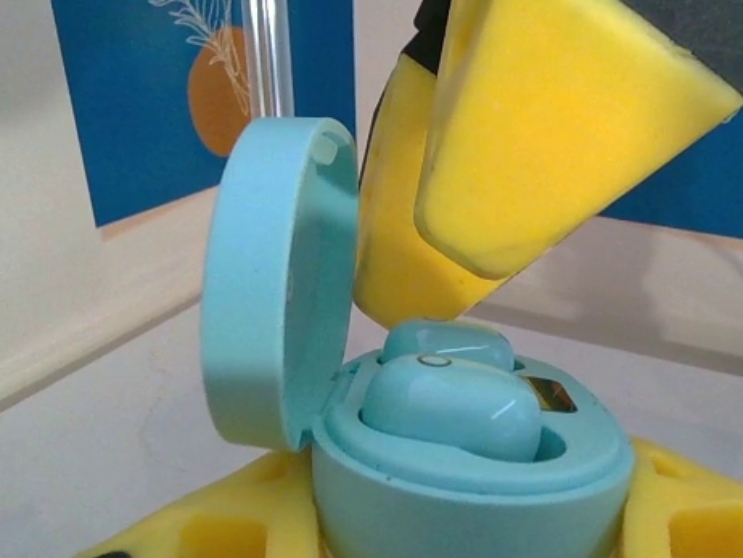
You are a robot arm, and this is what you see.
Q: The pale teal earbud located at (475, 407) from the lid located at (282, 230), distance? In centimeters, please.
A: 2.9 cm
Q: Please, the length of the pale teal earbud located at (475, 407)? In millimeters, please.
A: 20 mm
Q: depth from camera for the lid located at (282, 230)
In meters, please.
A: 0.060 m
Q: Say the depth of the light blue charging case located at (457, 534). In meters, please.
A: 0.061 m
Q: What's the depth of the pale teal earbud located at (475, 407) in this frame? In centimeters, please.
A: 7.0 cm
